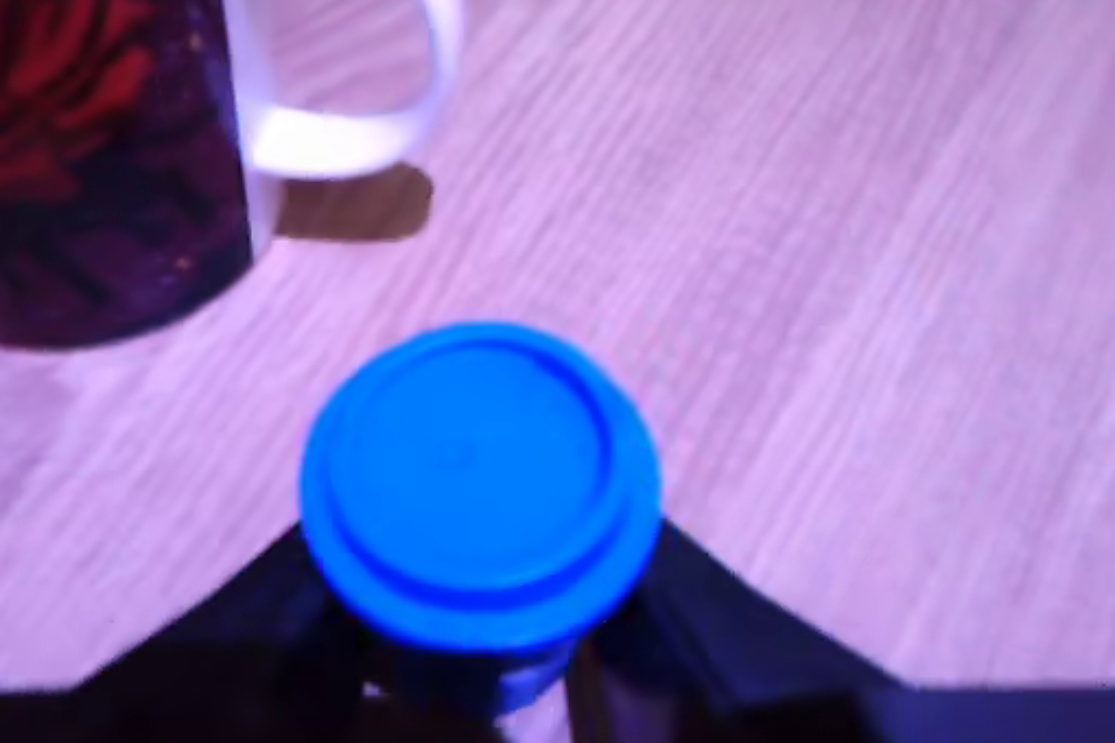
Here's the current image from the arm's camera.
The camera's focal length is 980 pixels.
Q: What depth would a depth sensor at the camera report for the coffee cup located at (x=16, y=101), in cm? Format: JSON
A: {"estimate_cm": 12.4}
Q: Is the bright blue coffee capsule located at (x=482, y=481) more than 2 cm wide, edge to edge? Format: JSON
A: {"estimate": true}
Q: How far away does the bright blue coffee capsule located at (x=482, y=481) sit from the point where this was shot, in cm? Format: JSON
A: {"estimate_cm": 8.6}
